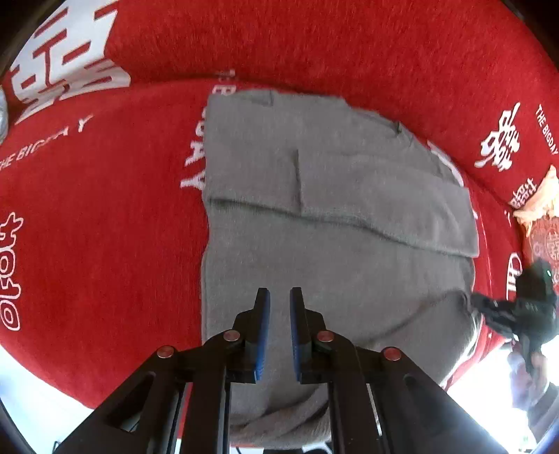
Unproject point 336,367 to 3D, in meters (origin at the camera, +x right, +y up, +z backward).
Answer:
(0.020, -0.046, -0.061)

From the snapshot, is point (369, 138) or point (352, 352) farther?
point (369, 138)

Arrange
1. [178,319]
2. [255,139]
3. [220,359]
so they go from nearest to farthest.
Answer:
[220,359], [178,319], [255,139]

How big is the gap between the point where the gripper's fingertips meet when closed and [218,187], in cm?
13.7

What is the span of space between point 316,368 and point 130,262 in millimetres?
204

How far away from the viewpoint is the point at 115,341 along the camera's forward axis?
15.7cm

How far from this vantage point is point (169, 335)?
172 mm

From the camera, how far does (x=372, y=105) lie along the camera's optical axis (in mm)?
336

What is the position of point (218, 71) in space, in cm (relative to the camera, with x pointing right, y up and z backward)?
(-10.2, 27.4, -28.0)

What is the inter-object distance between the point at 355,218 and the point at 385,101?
262mm

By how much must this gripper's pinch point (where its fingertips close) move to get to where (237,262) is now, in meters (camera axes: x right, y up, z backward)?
(-0.040, 0.005, -0.075)

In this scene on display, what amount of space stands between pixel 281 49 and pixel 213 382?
0.362m

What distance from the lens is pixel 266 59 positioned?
0.253 meters

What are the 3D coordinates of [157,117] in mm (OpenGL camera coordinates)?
(-170, 162, -235)

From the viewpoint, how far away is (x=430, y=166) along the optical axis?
34.9 centimetres

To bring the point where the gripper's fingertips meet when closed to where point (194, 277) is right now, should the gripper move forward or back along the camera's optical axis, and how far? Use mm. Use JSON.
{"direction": "forward", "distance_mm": 61}

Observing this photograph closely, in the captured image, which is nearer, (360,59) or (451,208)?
(360,59)

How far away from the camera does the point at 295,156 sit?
0.830ft

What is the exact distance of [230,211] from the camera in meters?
0.219

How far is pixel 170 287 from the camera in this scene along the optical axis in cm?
18.4

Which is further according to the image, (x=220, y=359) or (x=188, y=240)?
(x=188, y=240)

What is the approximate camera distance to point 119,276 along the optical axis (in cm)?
17.6

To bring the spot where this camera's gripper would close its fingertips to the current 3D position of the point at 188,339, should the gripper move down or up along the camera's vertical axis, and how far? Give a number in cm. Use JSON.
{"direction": "down", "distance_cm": 6.9}

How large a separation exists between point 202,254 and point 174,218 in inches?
1.93

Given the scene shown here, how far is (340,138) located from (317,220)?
14.7cm

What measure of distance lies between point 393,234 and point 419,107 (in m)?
0.280

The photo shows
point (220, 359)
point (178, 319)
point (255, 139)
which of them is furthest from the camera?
point (255, 139)
